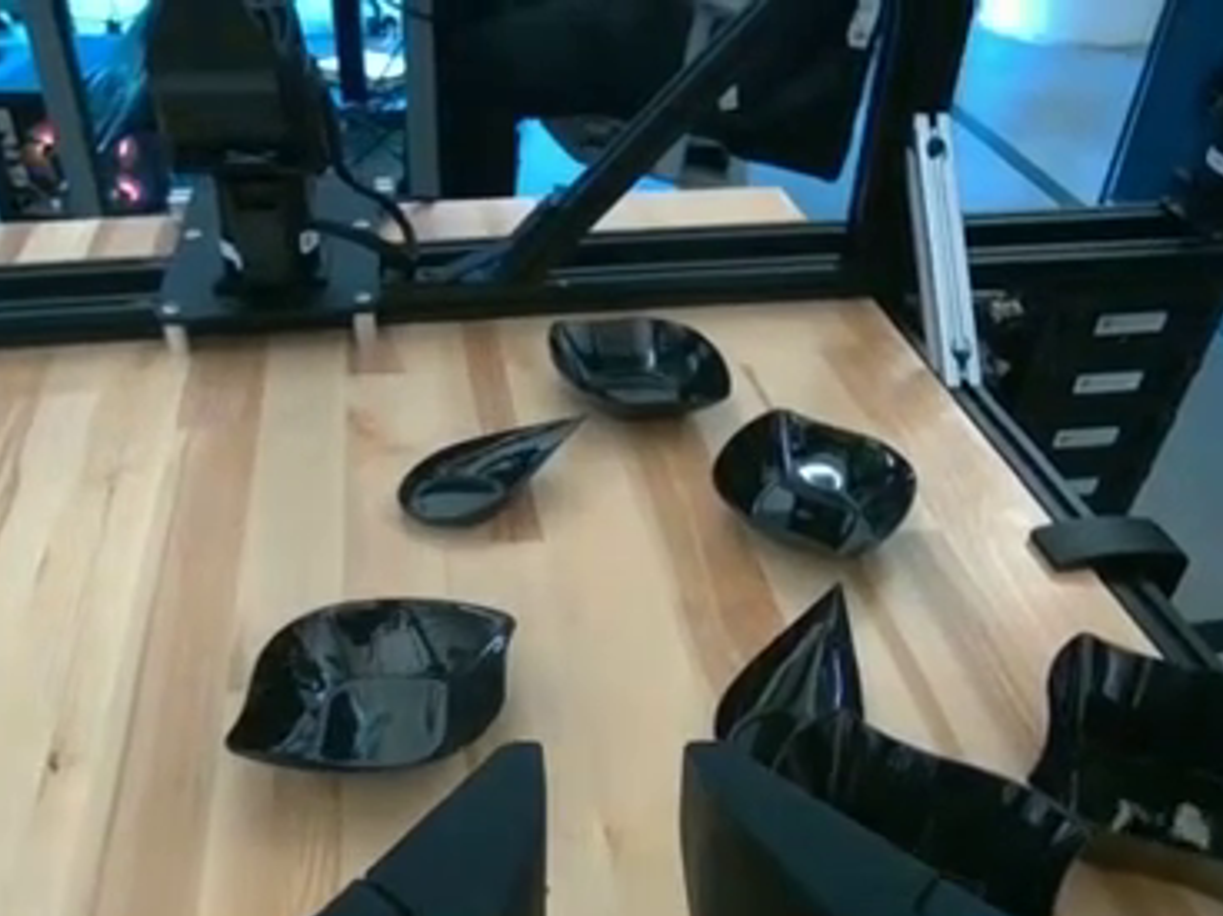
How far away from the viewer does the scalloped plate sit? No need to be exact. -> Estimated at 371 millimeters.
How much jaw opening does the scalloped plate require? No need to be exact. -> About 89 millimeters.
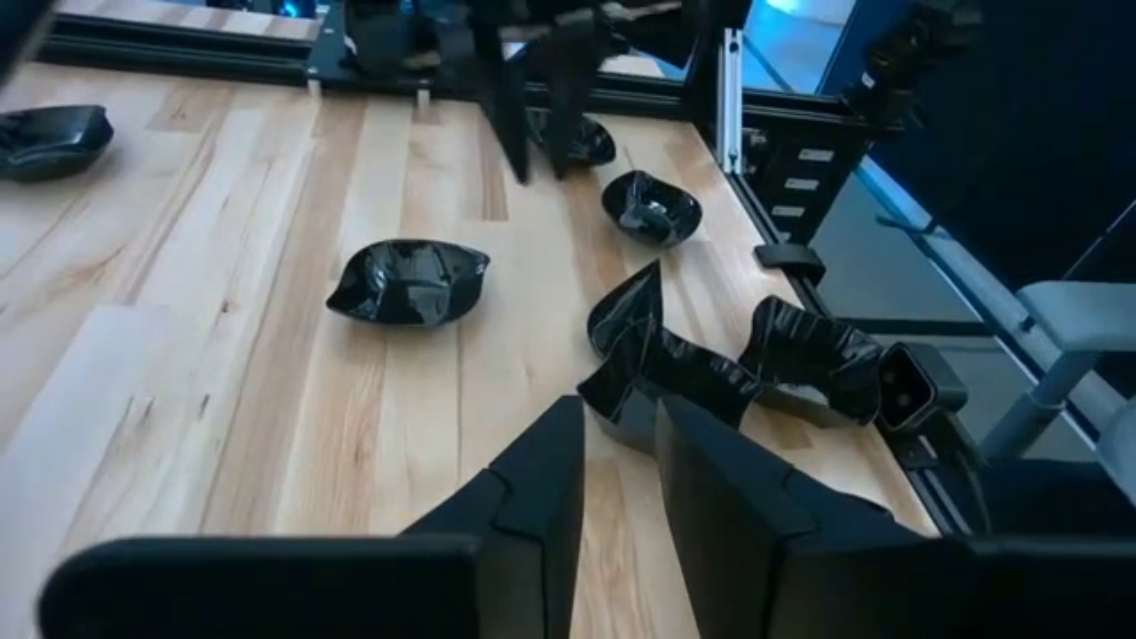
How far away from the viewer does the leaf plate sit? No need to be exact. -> Estimated at 369 millimeters.
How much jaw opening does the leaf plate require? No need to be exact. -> About 89 millimeters.
